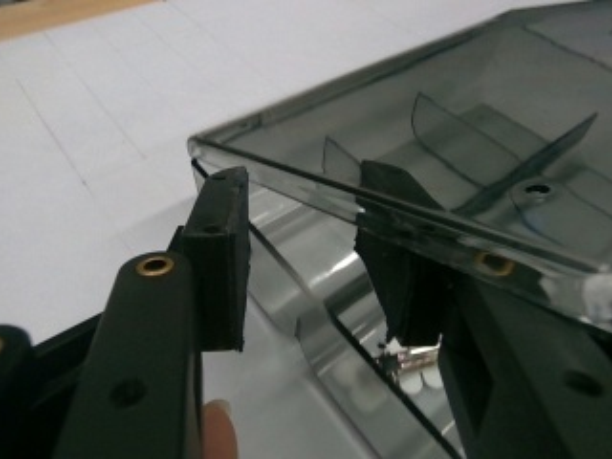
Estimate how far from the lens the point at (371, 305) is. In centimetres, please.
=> 16
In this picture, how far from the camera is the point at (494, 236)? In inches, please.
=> 3
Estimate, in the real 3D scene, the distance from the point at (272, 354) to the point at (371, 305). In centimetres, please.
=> 4
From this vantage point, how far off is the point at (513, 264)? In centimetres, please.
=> 7
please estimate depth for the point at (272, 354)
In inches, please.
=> 6
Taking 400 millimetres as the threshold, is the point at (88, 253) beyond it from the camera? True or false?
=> False
